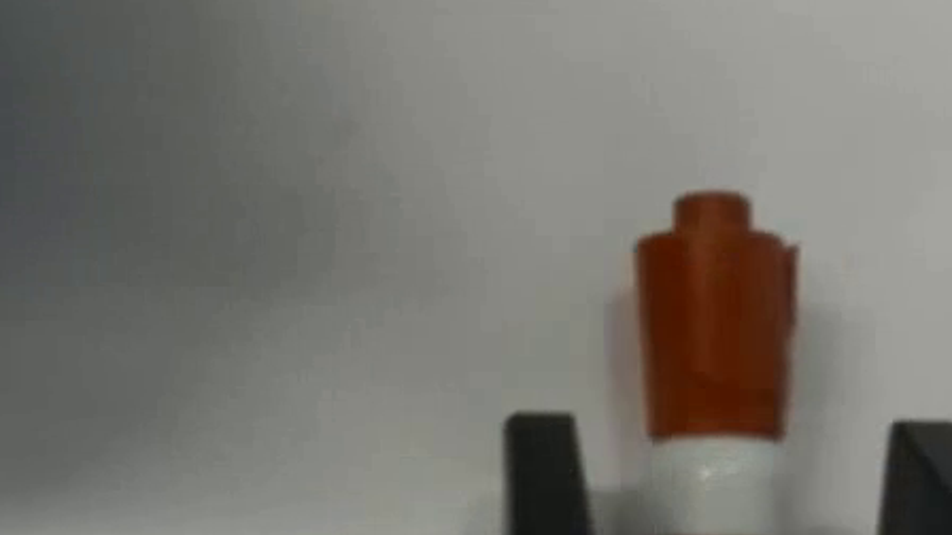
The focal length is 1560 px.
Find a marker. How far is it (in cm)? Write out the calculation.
Position in the image: (712, 270)
Edges: (642, 507), (778, 507)
Apparent size = 778 - 642 = 136 px
Physical size ≈ 1.5 cm
Distance = focal length × physical size / apparent size = 1560 × 1.5 / 136 = 17.2 cm
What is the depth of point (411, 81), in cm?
19.6
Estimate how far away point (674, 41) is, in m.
0.203
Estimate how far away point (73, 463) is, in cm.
18.0
